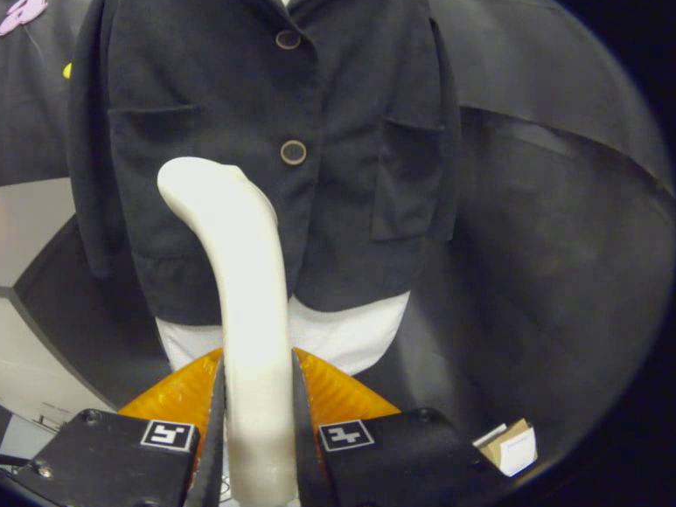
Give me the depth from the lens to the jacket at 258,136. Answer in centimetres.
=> 21.4 centimetres.
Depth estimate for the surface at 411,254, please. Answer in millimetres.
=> 365 millimetres.
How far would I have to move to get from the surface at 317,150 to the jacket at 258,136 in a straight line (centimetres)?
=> 5.6 centimetres.
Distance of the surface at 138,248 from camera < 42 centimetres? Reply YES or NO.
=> YES.
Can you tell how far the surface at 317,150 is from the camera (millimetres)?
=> 239 millimetres.
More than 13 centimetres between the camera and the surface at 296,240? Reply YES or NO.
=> YES.
